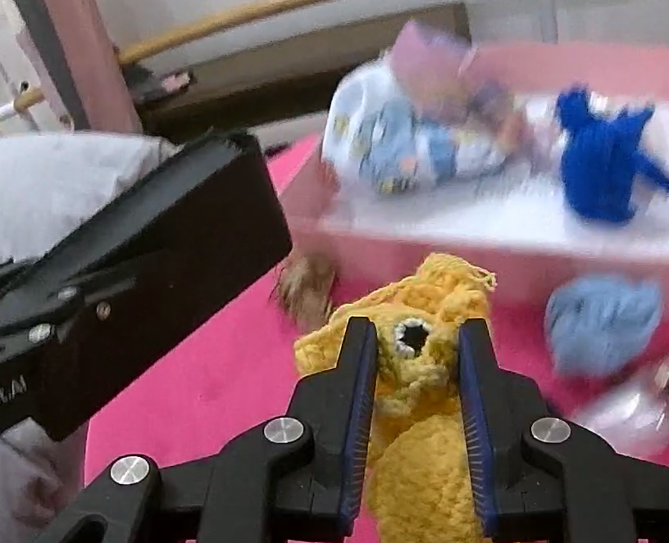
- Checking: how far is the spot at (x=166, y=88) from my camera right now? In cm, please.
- ~157.2 cm.
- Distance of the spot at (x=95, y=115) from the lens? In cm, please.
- ~150.4 cm.
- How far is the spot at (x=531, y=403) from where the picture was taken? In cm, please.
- ~8.9 cm.
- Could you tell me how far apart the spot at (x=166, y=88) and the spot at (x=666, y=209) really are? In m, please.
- ~1.620 m.
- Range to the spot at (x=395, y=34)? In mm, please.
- ~1365 mm.
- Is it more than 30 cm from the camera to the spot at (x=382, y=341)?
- No.
